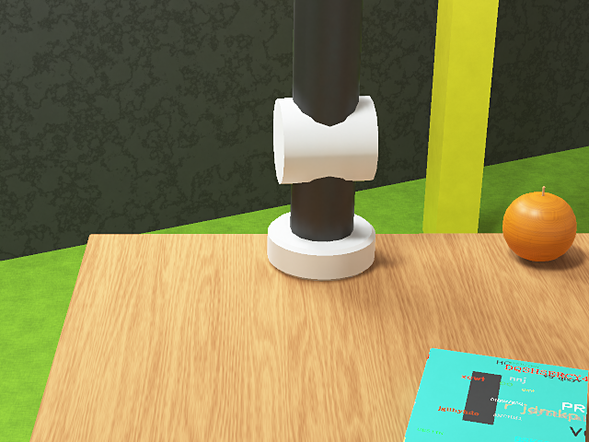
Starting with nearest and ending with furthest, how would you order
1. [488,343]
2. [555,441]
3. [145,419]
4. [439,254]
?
[555,441]
[145,419]
[488,343]
[439,254]

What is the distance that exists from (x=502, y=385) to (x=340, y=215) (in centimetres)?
29.7

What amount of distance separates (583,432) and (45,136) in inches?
99.88

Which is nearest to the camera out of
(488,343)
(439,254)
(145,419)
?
(145,419)

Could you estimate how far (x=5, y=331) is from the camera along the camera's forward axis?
291.9 centimetres

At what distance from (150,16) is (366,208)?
37.40 inches

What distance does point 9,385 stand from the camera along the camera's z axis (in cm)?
268.9

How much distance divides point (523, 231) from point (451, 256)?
0.085m

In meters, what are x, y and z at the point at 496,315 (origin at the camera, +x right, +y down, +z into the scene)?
(0.196, 0.092, 1.106)

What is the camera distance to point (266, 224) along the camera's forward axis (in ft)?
11.631

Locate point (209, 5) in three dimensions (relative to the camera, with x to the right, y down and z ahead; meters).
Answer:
(-0.246, -0.620, 3.289)

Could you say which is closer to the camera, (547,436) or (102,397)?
(547,436)

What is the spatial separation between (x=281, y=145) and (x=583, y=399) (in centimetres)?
39.3

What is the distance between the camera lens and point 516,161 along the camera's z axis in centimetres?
407.0

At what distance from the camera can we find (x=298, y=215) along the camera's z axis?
1.169 meters

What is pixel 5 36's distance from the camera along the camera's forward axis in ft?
9.979

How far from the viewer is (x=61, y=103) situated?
3188 mm

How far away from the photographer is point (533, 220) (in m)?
1.176

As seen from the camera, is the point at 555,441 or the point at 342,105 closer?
the point at 555,441

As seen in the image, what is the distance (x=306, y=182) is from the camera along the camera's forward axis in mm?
1148

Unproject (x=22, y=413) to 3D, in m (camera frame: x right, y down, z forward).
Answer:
(-0.616, 0.437, 2.582)

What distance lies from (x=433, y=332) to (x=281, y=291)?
0.537ft
